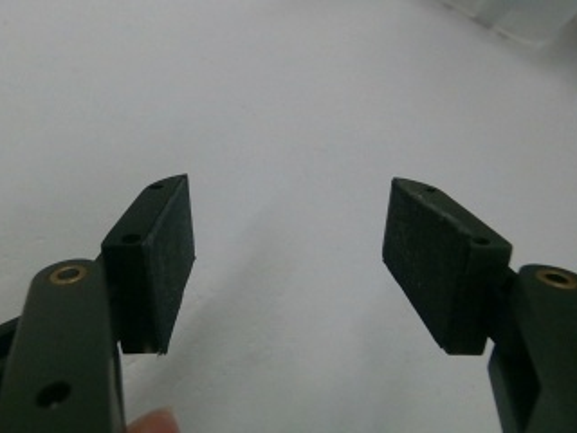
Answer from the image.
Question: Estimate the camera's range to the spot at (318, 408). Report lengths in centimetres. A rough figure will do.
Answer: 13

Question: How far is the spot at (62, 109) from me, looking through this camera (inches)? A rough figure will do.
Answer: 7

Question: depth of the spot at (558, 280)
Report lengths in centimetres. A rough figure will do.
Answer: 8

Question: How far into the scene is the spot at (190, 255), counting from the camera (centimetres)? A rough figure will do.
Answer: 11

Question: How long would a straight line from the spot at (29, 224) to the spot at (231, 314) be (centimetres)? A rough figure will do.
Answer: 8

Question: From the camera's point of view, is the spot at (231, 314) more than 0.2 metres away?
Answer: No.

